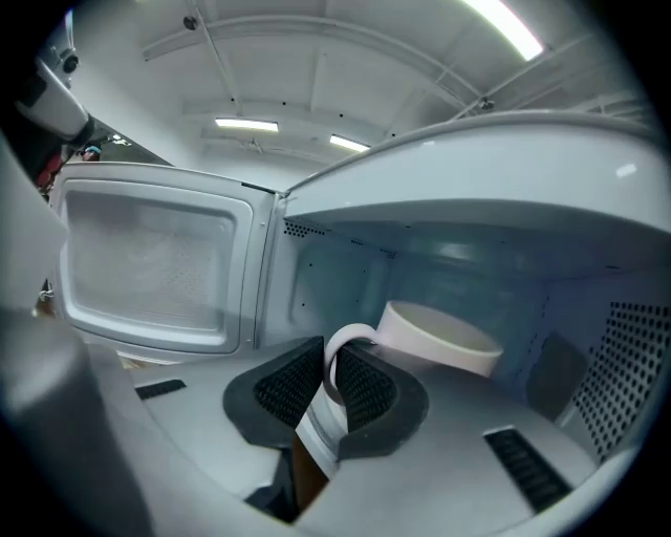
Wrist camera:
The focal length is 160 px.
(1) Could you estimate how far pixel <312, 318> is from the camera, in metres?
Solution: about 0.234 metres
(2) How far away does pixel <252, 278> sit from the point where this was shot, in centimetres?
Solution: about 17.8 centimetres
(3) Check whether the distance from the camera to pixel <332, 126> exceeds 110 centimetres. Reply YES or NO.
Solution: YES
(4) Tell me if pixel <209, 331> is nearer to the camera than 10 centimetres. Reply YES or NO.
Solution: NO
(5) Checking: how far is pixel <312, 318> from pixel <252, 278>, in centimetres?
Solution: about 10.8 centimetres
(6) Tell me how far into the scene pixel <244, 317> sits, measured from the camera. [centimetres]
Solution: about 18.1 centimetres
